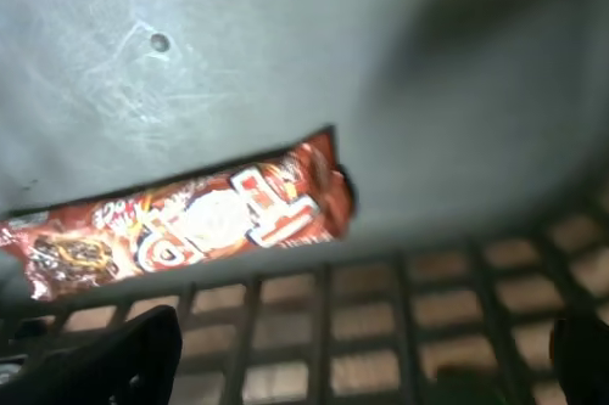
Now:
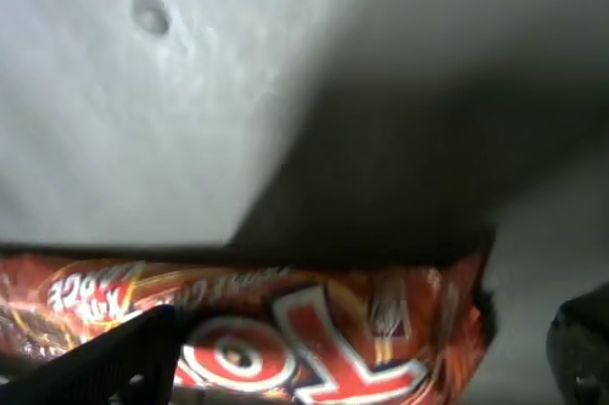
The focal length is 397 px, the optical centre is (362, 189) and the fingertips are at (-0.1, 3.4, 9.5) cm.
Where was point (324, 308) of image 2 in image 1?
[258, 174]
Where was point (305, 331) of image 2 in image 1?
[251, 190]
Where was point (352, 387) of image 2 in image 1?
[280, 220]
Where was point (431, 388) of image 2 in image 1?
[324, 218]
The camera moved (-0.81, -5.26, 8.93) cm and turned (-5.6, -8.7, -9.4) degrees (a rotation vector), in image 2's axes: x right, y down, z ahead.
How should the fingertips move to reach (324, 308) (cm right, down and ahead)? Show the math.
Match in image 1: (258, 174)
Lens distortion: small
Without the rotation = (258, 174) rotated by (5.6, 8.7, 9.4) degrees = (326, 124)
Disparity in y = 124 - 308 = -184 px
Pixels from centre = 124 - 189 = -65 px
Depth = (focal length · move down - pixels from centre · move ahead) / disparity = (397 · (-5.26) - (-65) · 8.93) / (-184) = (-2088.22 - (-580.45)) / (-184) = -1507.77 / (-184) = 8.2 cm
Right of the camera = (x - centre x) · depth / focal length = (324 - 362) · 8.2 / 397 = -0.8 cm
Down from the camera = (y - centre y) · depth / focal length = (308 - 189) · 8.2 / 397 = 2.5 cm
From the fingertips = (right, down, depth) - fingertips = (-0.8, 2.5, 8.2) - (-0.1, 3.4, 9.5) = (-0.7, -0.9, -1.3) cm
Between the fingers? maybe
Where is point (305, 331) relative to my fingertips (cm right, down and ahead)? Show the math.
Match in image 1: (251, 190)
Lens distortion: small
Without the rotation = (251, 190) rotated by (5.6, 8.7, 9.4) degrees = (318, 139)
Disparity in y = 139 - 331 = -192 px
Pixels from centre = 139 - 189 = -50 px
Depth = (focal length · move down - pixels from centre · move ahead) / disparity = (397 · (-5.26) - (-50) · 8.93) / (-192) = (-2088.22 - (-446.5)) / (-192) = -1641.72 / (-192) = 8.6 cm
Right of the camera = (x - centre x) · depth / focal length = (305 - 362) · 8.6 / 397 = -1.2 cm
Down from the camera = (y - centre y) · depth / focal length = (331 - 189) · 8.6 / 397 = 3.1 cm
From the fingertips = (right, down, depth) - fingertips = (-1.2, 3.1, 8.6) - (-0.1, 3.4, 9.5) = (-1.1, -0.3, -0.9) cm
Between the fingers? yes
